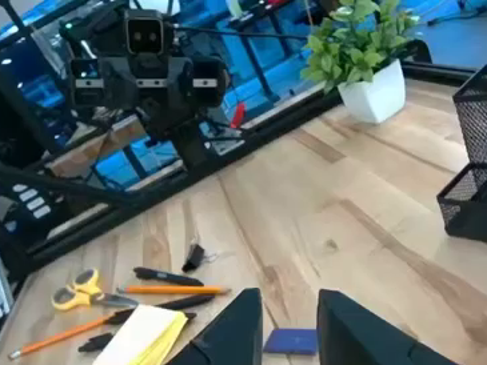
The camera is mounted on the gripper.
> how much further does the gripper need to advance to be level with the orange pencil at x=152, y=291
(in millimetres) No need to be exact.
approx. 349mm
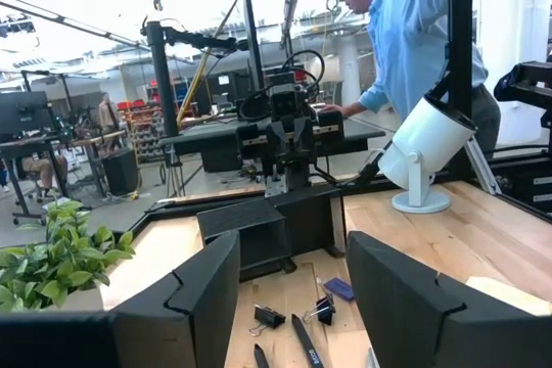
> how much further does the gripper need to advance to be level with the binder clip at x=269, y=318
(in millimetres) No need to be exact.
approx. 214mm
